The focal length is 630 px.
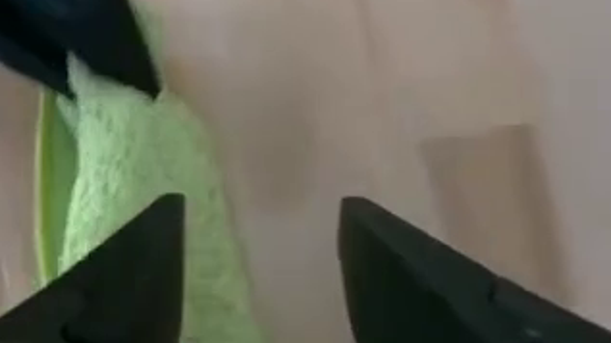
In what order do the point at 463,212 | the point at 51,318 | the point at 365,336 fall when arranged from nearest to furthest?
1. the point at 51,318
2. the point at 365,336
3. the point at 463,212

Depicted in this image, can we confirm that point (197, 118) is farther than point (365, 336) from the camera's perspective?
Yes

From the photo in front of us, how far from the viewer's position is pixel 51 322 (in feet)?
0.198

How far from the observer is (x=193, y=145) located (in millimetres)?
184

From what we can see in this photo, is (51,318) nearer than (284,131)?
Yes

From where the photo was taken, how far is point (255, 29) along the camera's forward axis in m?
0.198

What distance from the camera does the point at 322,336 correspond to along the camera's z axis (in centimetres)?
16.6

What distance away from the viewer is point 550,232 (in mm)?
173

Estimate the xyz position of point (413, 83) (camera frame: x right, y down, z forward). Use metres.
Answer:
(0.031, -0.026, 0.189)

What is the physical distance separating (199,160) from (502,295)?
120 millimetres

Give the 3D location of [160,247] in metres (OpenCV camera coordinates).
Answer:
(-0.019, 0.010, 0.082)

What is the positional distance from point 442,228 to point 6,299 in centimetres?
12.3

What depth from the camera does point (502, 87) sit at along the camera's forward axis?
18.7cm

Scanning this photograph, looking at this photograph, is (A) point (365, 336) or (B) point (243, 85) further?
(B) point (243, 85)

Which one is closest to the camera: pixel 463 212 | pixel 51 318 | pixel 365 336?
pixel 51 318

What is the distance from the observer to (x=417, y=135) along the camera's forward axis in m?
0.183

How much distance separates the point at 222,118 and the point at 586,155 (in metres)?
0.101

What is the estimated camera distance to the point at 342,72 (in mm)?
191

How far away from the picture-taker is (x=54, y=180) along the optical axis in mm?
183

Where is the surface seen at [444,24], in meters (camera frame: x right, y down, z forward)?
(0.042, -0.045, 0.195)

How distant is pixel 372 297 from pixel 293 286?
79 millimetres

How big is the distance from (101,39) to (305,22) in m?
0.065

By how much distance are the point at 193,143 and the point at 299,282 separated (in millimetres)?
51
